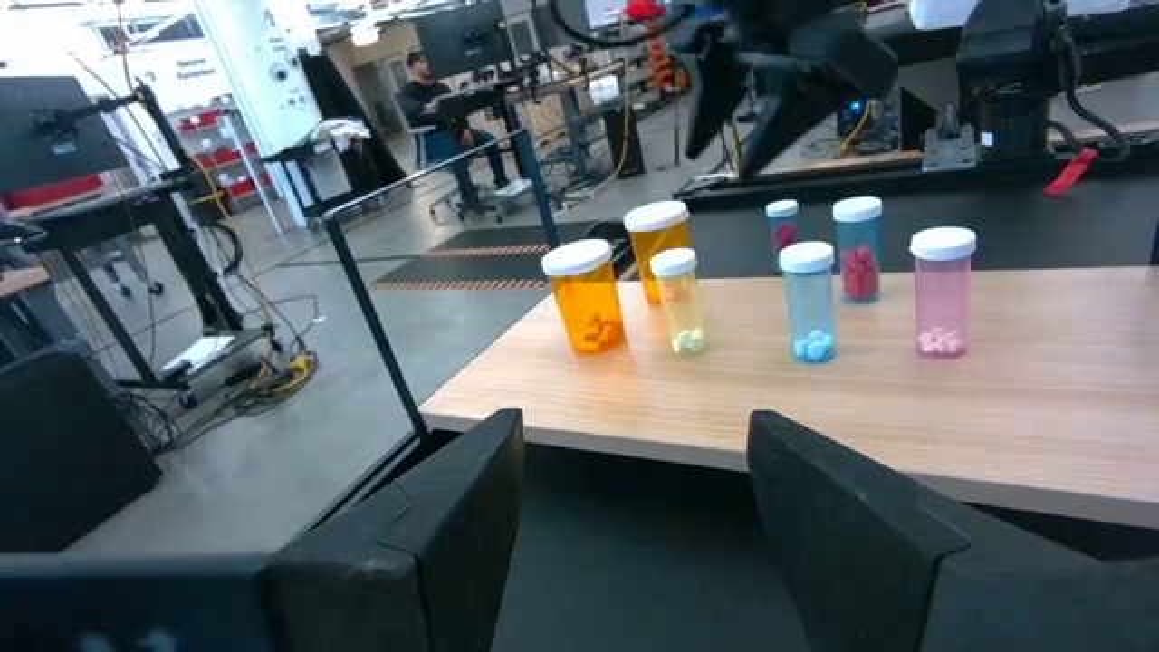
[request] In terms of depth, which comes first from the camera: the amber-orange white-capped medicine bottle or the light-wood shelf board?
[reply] The light-wood shelf board
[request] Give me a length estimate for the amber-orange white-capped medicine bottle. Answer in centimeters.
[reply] 7.5 centimeters
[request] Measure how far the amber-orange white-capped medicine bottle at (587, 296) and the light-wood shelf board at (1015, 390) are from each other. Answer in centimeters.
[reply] 23.1 centimeters
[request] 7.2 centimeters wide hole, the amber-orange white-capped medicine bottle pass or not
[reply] Yes
